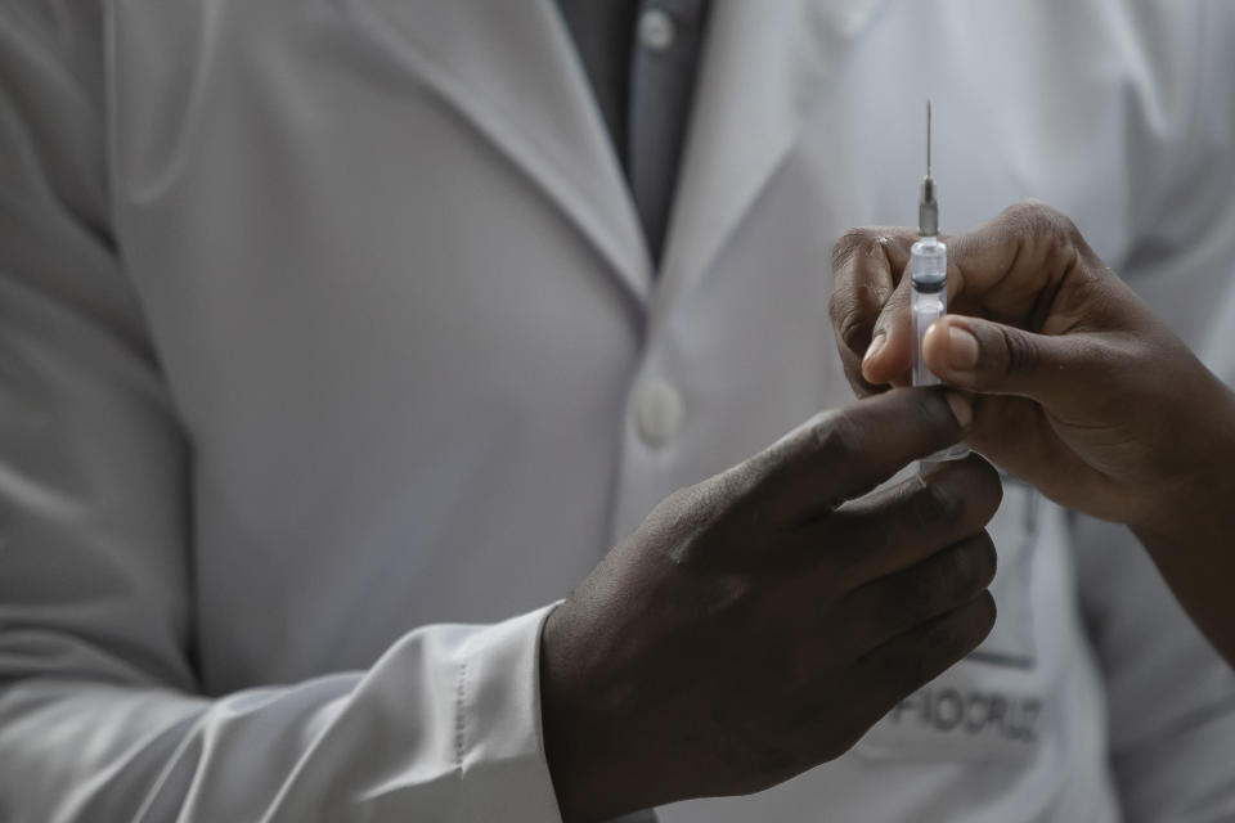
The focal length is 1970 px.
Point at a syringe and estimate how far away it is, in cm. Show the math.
Location: (928, 286)
Endpoints: (928, 100), (935, 458)
Apparent span = sqrt((935 - 928)^2 + (458 - 100)^2) = 358 px
Physical span ≈ 11.5 cm
Distance from the camera = focal length * physical span / apparent span = 1970 * 11.5 / 358 = 63.3 cm
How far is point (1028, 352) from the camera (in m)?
0.626
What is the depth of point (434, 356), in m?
0.846
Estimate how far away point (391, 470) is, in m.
0.860
